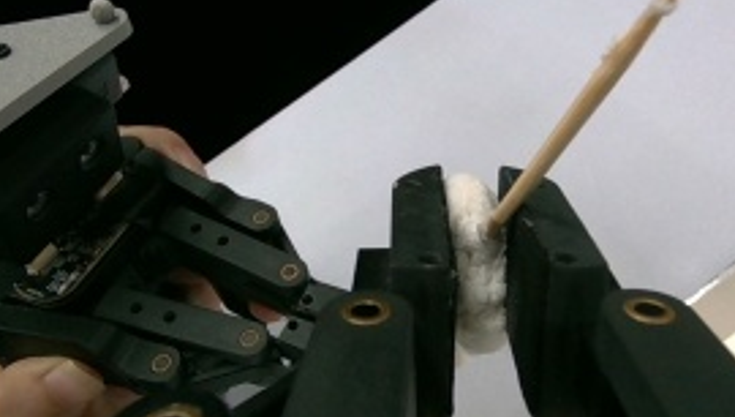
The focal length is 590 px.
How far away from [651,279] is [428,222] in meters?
0.14

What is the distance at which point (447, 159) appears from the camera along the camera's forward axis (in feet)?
1.01

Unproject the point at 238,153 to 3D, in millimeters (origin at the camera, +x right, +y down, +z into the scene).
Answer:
(-96, -42, 455)

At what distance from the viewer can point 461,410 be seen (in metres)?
0.21

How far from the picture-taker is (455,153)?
1.010 feet

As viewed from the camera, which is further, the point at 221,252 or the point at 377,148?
the point at 377,148

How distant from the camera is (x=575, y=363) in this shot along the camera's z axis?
78 mm

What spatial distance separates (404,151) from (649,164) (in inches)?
5.53

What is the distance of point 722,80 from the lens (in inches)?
9.28

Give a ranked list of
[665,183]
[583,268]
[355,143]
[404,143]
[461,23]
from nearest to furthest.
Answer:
[583,268] → [665,183] → [404,143] → [355,143] → [461,23]

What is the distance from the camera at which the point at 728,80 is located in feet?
0.77

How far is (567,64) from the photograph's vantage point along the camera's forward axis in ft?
0.99

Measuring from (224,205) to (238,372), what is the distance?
0.178 ft

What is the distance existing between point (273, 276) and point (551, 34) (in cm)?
23.5

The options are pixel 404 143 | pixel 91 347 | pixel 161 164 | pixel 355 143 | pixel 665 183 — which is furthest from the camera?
pixel 355 143

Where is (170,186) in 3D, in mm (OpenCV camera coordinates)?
(-63, -7, 195)

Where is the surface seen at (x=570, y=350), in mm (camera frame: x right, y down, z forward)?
(27, 19, 78)

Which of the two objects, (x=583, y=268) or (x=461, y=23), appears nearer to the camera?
(x=583, y=268)

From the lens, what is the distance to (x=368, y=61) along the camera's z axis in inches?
17.13

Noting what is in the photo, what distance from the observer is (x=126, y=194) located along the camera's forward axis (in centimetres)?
18.9

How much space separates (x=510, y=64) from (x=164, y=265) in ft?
0.74

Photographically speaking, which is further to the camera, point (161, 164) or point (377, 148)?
point (377, 148)
